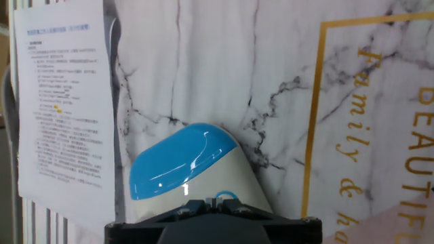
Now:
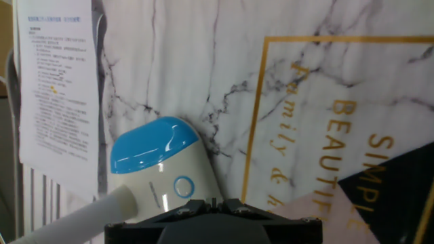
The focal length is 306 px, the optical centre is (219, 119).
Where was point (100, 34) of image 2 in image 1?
[113, 41]
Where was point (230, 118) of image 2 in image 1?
[280, 123]
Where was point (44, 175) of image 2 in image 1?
[48, 208]
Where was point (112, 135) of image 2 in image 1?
[130, 154]
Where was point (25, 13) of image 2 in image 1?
[24, 27]
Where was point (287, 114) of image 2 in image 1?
[356, 110]
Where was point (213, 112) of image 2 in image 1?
[258, 117]
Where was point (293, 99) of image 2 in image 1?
[364, 93]
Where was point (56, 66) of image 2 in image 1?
[61, 82]
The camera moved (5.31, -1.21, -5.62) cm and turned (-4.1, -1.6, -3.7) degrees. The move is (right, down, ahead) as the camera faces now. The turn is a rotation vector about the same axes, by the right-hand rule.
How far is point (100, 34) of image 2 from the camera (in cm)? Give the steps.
Same point in image 1: (113, 41)
Lens distortion: small
Corrected for the turn = (113, 41) rotated by (4.1, 1.6, 3.7) degrees = (126, 11)
Shift in x = 126 − 100 = 26 px
Pixels from centre = 126 − 219 = -93 px
Depth = (focal length × move right − pixels from centre × move ahead) / shift = (306 × 5.31 − (-93) × (-5.62)) / 26 = (1624.86 − 522.66) / 26 = 1102.2 / 26 = 42.4 cm
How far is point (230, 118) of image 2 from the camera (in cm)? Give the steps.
Same point in image 1: (280, 123)
Lens distortion: small
Corrected for the turn = (280, 123) rotated by (4.1, 1.6, 3.7) degrees = (289, 105)
Shift in x = 289 − 230 = 59 px
Pixels from centre = 289 − 219 = 70 px
Depth = (focal length × move right − pixels from centre × move ahead) / shift = (306 × 5.31 − 70 × (-5.62)) / 59 = (1624.86 − (-393.4)) / 59 = 2018.26 / 59 = 34.2 cm
